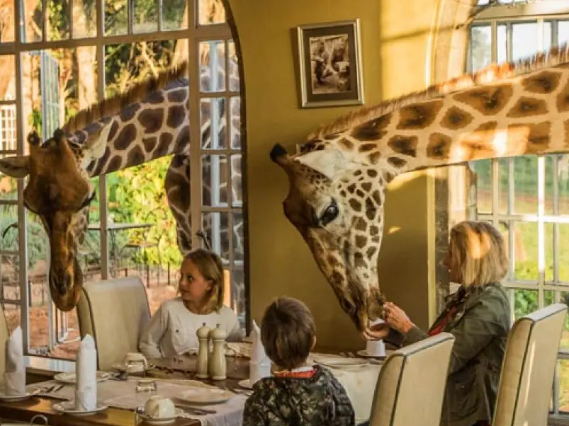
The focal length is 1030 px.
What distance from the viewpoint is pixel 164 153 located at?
21.6 feet

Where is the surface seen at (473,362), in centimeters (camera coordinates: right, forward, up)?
(69, 376, -55)

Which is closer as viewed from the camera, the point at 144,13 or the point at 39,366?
the point at 39,366

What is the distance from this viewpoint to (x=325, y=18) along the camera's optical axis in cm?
503

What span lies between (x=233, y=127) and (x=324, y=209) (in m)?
1.55

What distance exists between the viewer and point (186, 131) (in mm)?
6584

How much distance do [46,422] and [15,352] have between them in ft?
1.62

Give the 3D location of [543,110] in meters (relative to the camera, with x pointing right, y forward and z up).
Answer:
(1.11, 4.36, 0.44)

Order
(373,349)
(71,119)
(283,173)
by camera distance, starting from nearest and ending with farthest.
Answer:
(373,349)
(283,173)
(71,119)

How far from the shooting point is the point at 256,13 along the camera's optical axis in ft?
17.2

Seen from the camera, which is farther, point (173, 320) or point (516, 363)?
point (173, 320)

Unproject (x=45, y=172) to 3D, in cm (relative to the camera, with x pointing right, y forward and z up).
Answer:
(-138, 600, 24)

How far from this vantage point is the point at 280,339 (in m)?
2.99

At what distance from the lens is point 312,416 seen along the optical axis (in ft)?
9.74

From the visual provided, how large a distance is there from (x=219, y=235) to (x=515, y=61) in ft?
7.15

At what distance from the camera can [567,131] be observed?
4320 mm

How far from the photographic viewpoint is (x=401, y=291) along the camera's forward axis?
4.88 metres

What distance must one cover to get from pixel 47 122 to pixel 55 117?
10.6 feet

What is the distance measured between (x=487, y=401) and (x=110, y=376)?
1.52m

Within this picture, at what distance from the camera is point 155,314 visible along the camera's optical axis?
4.64m

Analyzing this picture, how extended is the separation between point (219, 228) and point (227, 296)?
148 cm

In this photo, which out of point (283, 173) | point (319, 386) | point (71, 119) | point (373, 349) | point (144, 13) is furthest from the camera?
point (144, 13)

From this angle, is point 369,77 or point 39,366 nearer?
point 369,77
